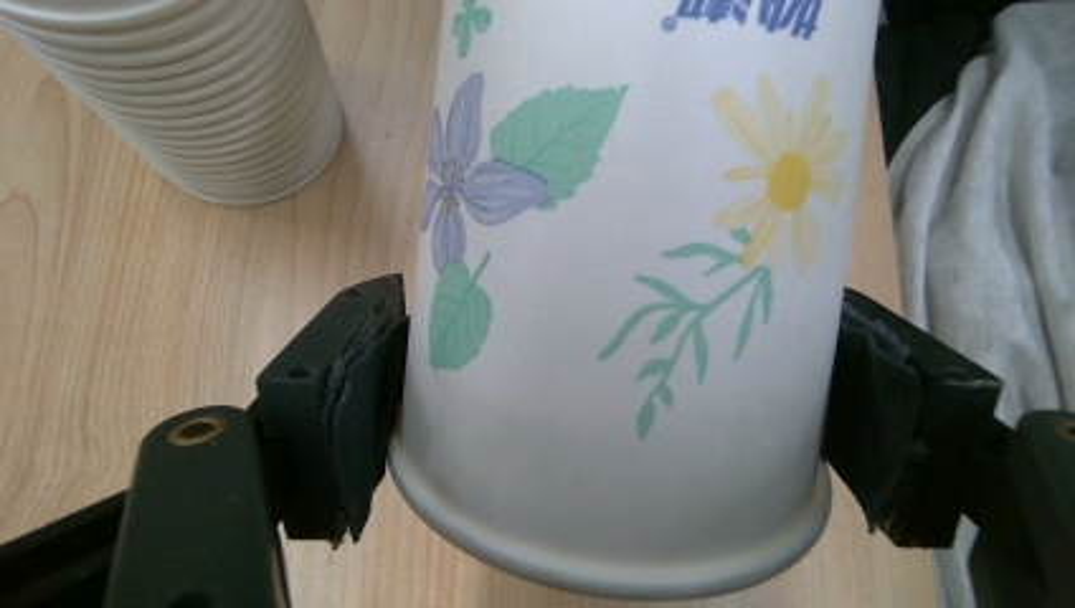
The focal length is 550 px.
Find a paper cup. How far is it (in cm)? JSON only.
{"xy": [647, 122], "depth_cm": 5.9}
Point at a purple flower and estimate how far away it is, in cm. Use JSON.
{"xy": [495, 188], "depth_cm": 6.6}
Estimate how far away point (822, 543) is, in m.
0.202
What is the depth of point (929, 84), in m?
0.284
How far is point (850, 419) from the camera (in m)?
0.082
